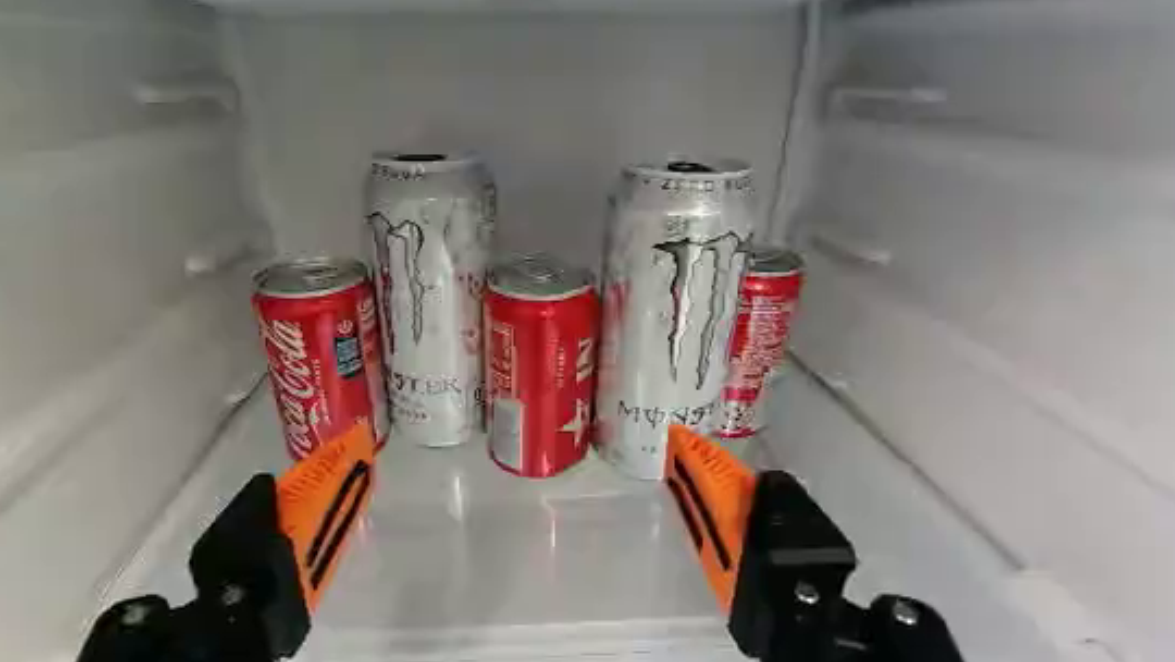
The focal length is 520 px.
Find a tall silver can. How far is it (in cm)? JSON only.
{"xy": [429, 201], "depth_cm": 23.4}
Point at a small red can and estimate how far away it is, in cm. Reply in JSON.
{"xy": [540, 299], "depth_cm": 23.0}
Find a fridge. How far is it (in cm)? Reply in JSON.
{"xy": [118, 38], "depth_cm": 22.2}
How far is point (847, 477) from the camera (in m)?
0.322
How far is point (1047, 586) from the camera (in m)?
0.205
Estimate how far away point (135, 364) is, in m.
0.235
